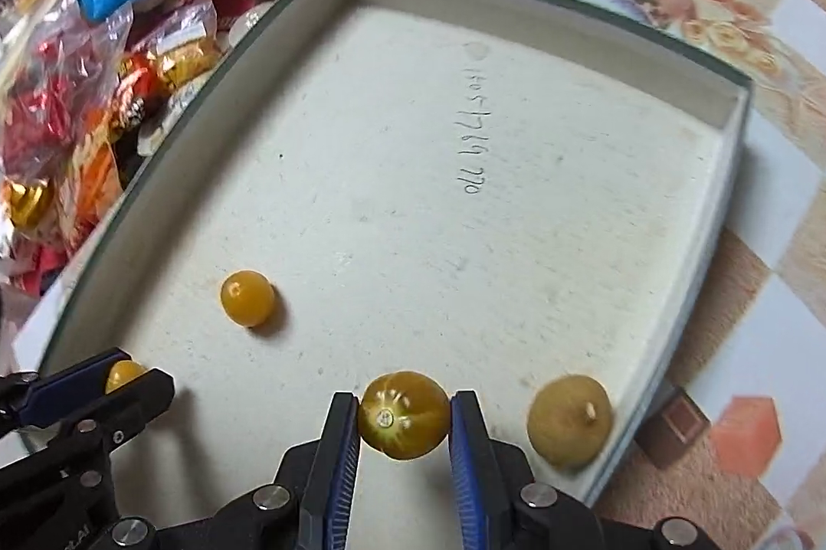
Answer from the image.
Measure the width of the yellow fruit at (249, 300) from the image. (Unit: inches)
Around 0.9 inches across.
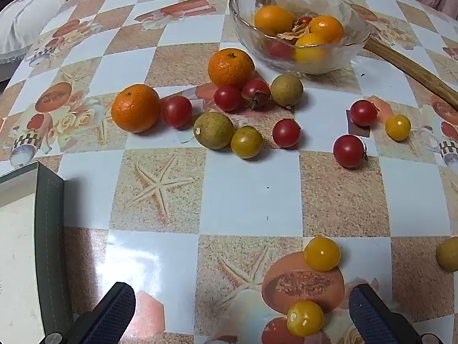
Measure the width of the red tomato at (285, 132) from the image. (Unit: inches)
Around 0.8 inches across.
